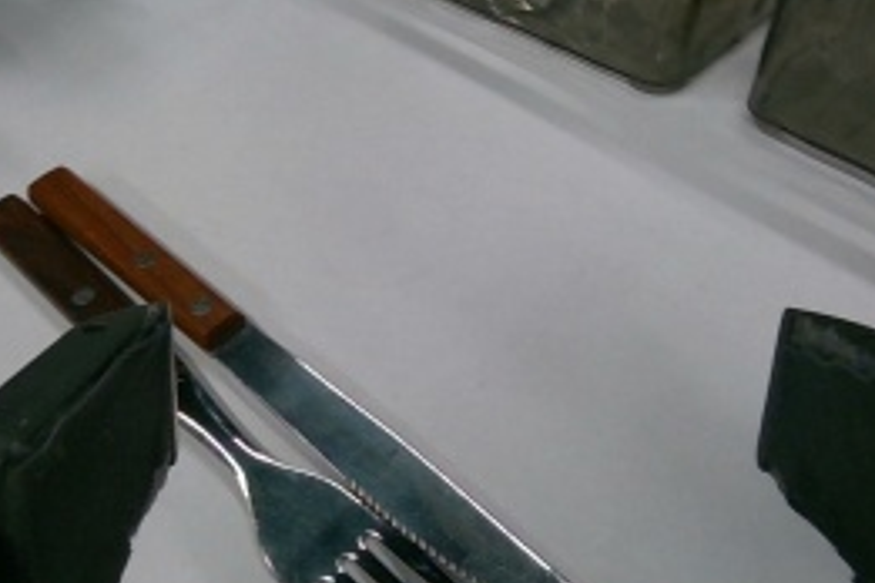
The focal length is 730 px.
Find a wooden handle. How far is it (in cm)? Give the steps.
Location: (62, 273)
Endpoints: (32, 284), (69, 244)
Span in the image = sqrt((69 - 32)**2 + (284 - 244)**2) = 54 px
Actual span ~ 1.5 cm
Distance from the camera = focal length * actual span / span in the image = 730 * 1.5 / 54 = 20.3 cm
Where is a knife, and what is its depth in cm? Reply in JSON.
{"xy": [397, 480], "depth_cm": 15.9}
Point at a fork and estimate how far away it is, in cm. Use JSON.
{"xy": [330, 544], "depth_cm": 15.2}
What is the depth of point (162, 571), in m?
0.155
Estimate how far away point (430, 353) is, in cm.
18.1
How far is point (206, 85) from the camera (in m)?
0.273
